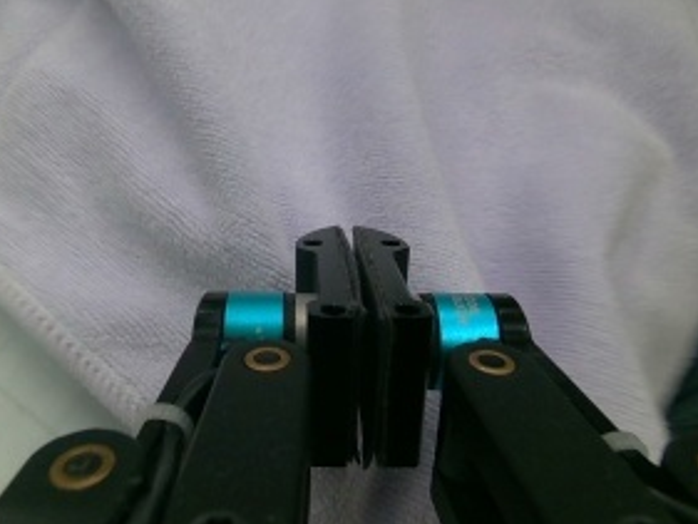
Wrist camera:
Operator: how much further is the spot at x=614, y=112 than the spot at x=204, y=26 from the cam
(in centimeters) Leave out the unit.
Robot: 3
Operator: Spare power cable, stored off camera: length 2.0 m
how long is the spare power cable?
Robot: 2.0 m
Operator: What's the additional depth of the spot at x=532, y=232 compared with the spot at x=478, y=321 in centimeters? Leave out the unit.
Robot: 6
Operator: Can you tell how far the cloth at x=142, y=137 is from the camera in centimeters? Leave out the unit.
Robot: 13
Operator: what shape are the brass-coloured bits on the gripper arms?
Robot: They're round rings.
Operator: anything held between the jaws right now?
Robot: Nothing between them
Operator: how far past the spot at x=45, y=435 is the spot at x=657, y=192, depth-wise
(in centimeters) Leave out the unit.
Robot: 5
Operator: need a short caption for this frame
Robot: Black gripper over a pale towel
